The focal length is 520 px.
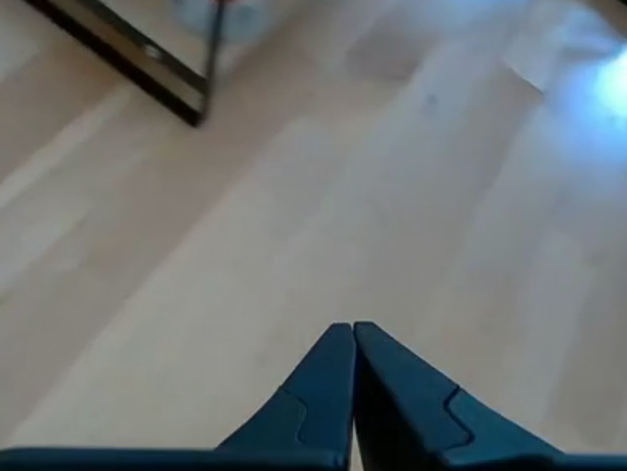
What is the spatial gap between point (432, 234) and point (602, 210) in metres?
0.153

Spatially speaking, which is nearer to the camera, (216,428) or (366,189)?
(216,428)

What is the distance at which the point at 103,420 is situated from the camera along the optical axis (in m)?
0.241

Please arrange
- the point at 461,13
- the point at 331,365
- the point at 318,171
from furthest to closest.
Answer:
the point at 461,13 > the point at 318,171 > the point at 331,365

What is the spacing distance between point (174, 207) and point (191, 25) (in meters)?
0.100

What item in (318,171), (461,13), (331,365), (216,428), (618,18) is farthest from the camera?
(618,18)

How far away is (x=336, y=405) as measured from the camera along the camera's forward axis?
2.68 inches

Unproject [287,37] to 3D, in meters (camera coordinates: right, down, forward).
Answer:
(-0.019, -0.141, 0.377)

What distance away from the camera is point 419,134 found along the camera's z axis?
0.376 metres

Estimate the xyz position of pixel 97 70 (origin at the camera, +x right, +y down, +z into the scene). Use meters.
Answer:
(-0.133, -0.101, 0.319)

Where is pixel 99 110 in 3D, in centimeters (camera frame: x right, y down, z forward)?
(-12.8, -7.4, 30.8)

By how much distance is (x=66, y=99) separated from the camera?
1.000ft

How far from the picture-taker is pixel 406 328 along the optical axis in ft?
1.015

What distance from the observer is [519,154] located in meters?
0.399

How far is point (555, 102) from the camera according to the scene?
437mm

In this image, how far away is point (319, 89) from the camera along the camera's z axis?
0.366m

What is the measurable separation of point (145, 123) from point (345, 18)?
18.2 centimetres

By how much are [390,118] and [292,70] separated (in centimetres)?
7.7

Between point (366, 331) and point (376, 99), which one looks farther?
point (376, 99)

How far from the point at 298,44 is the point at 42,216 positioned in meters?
0.212

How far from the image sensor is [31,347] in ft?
0.802

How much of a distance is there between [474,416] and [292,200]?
10.36 inches
